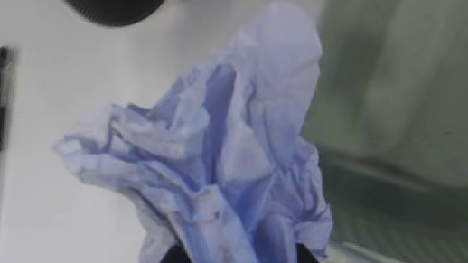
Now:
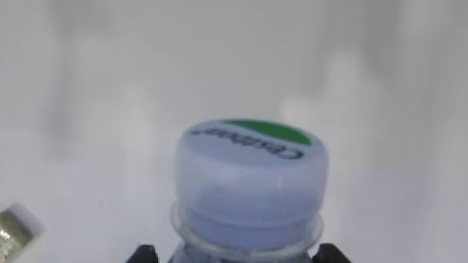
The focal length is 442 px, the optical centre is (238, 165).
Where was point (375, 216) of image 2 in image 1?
out of view
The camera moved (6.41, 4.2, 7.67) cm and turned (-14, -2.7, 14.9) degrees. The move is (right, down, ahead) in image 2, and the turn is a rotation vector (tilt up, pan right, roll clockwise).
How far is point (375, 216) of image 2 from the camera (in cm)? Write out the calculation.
In image 1: out of view, so can't triangulate
Depth by eye ≈ 22.2 cm
